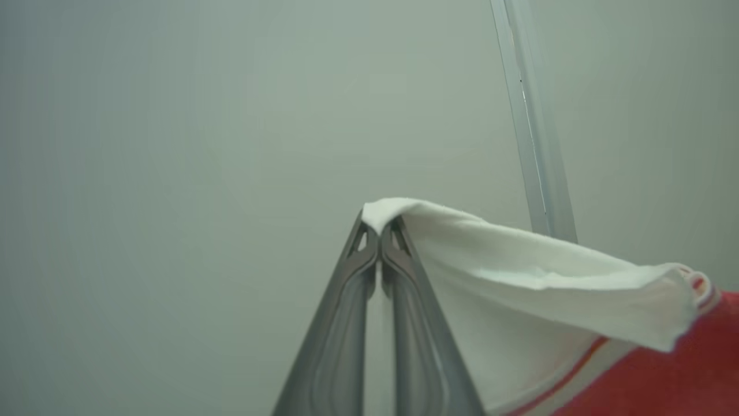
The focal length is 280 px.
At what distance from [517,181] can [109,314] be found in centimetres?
65.8

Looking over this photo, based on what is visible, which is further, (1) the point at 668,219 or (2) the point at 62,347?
(1) the point at 668,219

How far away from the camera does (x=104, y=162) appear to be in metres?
0.410

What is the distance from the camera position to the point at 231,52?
444 mm

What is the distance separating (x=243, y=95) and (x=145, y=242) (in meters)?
0.270

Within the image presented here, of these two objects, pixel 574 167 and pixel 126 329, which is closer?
pixel 126 329

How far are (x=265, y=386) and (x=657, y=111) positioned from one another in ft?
2.626

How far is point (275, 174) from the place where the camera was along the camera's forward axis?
445 mm

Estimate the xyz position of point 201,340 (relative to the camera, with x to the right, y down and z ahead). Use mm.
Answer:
(-238, 201, 395)

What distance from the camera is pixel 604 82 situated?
0.489m

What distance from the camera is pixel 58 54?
41.4 cm

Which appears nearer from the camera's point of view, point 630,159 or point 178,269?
point 178,269

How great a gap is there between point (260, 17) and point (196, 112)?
0.610 feet

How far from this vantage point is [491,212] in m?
0.457

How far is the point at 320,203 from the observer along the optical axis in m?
0.443

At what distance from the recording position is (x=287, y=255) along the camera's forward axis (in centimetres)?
42.5

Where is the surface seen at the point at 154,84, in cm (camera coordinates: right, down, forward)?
(-33.1, -17.9, 42.7)
